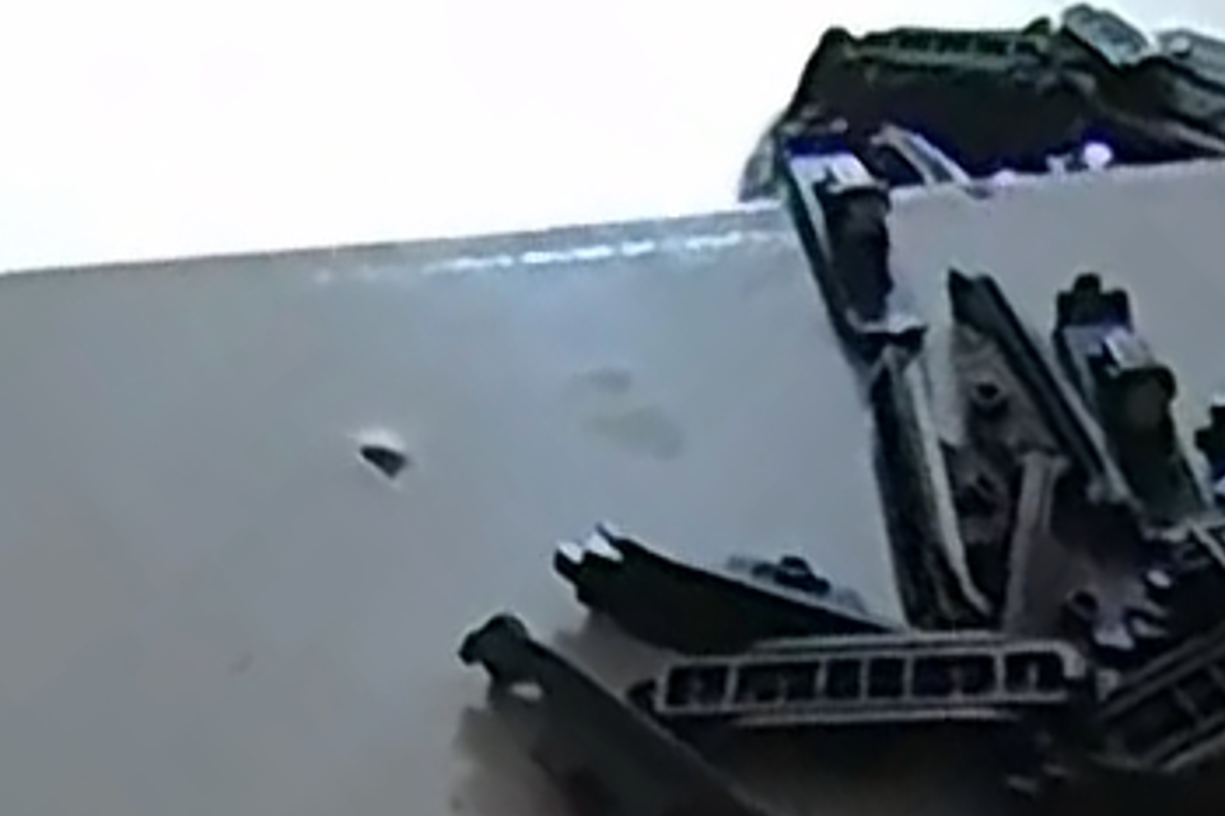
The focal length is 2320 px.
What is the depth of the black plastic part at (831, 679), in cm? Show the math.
Edge pixels: (631, 688), (1092, 674)
Actual span ~ 8.2 cm
Span in the image = sqrt((1092 - 631)**2 + (688 - 674)**2) = 461 px
Distance from the camera = focal length * actual span / span in the image = 2320 * 8.2 / 461 = 41.3 cm
